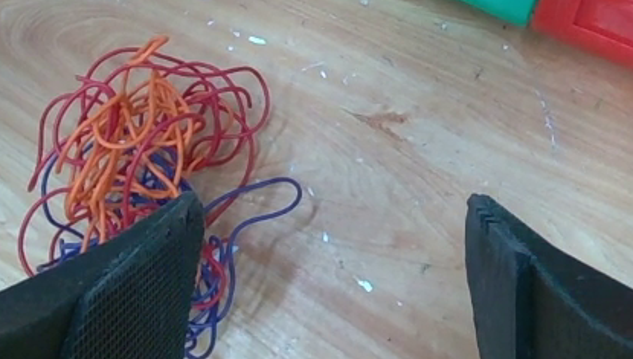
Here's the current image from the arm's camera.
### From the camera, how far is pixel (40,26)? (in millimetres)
around 343 millimetres

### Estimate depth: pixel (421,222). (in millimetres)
around 275 millimetres

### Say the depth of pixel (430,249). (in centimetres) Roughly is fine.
around 27 centimetres

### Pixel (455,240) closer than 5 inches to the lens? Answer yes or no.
no

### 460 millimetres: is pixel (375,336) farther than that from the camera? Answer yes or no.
no

